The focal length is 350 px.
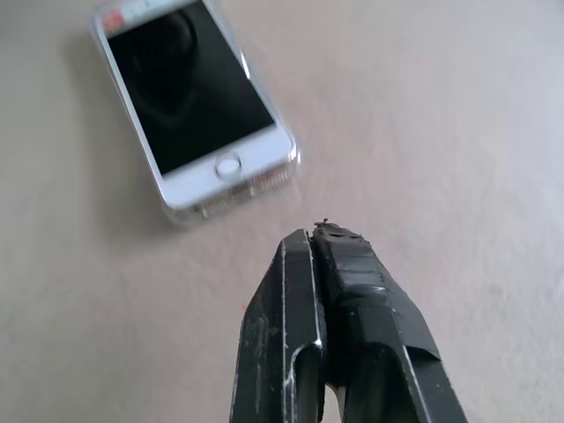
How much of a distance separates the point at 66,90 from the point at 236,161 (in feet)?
0.318

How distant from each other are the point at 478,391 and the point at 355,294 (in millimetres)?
88

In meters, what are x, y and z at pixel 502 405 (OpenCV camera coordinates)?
(0.075, 0.065, 0.114)

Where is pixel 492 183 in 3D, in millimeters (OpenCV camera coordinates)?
(88, -12, 142)

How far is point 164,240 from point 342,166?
80 millimetres

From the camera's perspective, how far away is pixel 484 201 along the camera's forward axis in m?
0.140

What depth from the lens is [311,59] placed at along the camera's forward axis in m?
0.165

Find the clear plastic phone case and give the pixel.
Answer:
[228,204]

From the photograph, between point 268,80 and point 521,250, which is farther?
point 268,80

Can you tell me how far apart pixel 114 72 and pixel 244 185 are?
83 mm

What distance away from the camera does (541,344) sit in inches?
4.73

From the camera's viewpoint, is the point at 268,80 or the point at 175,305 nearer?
the point at 175,305

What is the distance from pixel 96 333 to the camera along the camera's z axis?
12.8cm

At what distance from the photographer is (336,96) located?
15.8 cm

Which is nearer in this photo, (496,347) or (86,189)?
(496,347)

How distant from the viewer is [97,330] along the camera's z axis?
5.05 inches

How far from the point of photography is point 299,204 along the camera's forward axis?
0.143 meters

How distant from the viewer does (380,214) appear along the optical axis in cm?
13.9
